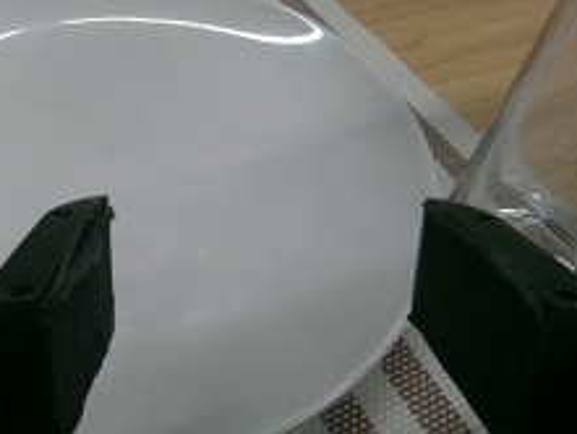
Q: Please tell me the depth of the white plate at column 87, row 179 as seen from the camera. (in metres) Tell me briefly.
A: Depth: 0.176 metres.
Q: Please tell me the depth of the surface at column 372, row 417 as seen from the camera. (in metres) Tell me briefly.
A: Depth: 0.151 metres.
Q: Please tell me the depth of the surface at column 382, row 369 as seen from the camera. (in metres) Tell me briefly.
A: Depth: 0.160 metres.
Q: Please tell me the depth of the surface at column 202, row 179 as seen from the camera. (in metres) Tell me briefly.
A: Depth: 0.185 metres.
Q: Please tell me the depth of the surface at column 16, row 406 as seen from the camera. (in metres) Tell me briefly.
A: Depth: 0.063 metres.
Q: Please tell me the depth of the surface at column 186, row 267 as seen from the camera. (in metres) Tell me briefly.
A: Depth: 0.163 metres.
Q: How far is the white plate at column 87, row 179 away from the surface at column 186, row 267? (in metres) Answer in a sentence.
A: It's about 0.046 metres.
